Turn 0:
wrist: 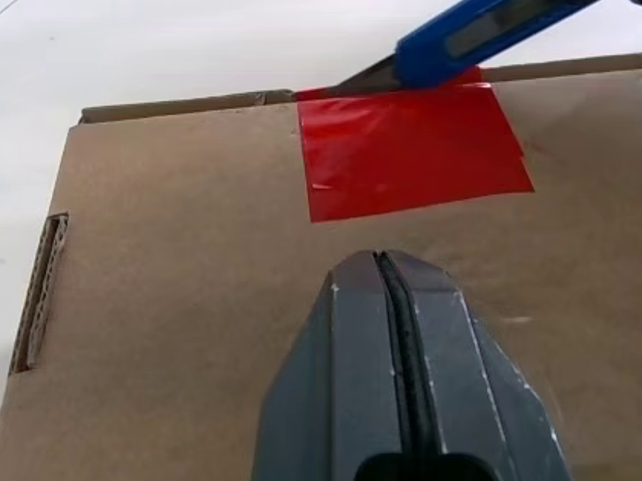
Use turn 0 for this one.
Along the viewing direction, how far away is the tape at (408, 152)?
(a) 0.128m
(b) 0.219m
(a) 0.128m
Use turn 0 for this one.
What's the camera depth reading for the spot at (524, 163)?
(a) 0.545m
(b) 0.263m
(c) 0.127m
(c) 0.127m
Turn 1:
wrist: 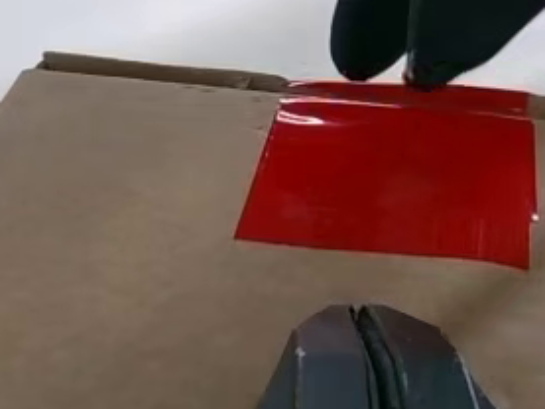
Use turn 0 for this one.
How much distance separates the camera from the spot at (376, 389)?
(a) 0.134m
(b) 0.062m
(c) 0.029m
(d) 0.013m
(b) 0.062m
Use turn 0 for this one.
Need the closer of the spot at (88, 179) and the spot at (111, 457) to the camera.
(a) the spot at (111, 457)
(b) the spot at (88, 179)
(a) the spot at (111, 457)
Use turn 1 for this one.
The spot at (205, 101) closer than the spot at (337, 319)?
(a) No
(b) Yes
(a) No
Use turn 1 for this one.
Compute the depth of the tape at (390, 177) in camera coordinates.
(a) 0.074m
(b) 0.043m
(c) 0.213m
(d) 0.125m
(d) 0.125m
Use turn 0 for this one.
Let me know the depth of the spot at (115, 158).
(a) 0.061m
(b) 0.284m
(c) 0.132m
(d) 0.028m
(c) 0.132m
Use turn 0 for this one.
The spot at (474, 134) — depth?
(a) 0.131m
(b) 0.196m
(a) 0.131m
